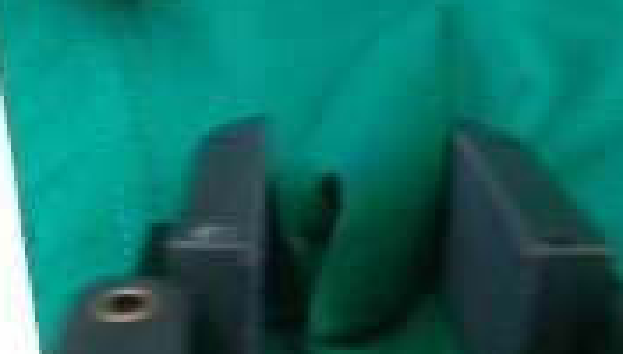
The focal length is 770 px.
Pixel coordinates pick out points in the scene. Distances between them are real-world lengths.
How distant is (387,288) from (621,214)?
0.03 meters

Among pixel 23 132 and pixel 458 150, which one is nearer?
pixel 458 150

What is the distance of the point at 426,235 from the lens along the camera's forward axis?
0.10 m

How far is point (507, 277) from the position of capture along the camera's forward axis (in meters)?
0.08

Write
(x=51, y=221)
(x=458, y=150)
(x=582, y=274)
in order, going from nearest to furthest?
(x=582, y=274) → (x=458, y=150) → (x=51, y=221)

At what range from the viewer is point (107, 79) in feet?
0.41

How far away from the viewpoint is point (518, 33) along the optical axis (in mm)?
106

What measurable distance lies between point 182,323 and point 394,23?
0.07 metres

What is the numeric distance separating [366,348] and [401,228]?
0.01 m

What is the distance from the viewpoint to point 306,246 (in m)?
0.10

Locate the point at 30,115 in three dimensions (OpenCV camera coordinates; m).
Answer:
(-0.045, -0.010, 0.121)

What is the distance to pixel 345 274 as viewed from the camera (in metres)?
0.09

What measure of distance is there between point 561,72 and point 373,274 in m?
0.04

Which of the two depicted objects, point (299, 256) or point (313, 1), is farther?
point (313, 1)

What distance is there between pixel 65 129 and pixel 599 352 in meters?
0.09

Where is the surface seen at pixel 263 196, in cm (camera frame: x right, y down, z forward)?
(-0.5, 0.2, 8.4)

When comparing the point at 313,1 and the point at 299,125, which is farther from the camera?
the point at 313,1

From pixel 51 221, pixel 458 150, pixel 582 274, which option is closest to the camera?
pixel 582 274

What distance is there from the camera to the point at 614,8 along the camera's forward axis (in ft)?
0.34

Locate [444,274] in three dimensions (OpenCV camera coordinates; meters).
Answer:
(0.016, 0.012, 0.097)

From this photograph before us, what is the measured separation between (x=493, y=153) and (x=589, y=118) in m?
0.02

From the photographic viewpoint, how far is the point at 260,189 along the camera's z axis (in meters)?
0.09

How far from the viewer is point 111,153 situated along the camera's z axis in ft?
0.39
